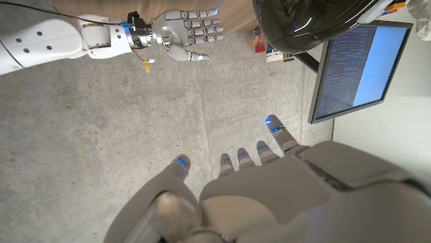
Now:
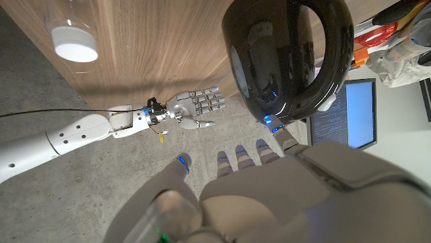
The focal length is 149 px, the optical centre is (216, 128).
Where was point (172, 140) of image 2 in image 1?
[167, 76]
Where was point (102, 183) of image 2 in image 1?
[94, 113]
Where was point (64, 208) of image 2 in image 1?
[59, 132]
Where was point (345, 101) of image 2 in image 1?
[368, 48]
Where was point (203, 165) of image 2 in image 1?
[199, 106]
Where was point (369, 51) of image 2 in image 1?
out of view
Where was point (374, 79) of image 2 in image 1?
[410, 25]
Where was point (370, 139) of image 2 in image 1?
[378, 97]
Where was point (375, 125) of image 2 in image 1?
[389, 82]
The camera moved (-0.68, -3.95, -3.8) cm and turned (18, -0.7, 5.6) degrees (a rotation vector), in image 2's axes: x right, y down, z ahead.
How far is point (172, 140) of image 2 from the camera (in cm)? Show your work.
Match in image 1: (167, 76)
Lens distortion: small, but non-square pixels can throw off triangulation
Estimated depth: about 98.8 cm
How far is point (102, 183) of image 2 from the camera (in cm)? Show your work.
Match in image 1: (94, 113)
Lens distortion: small, but non-square pixels can throw off triangulation
Estimated depth: about 78.2 cm
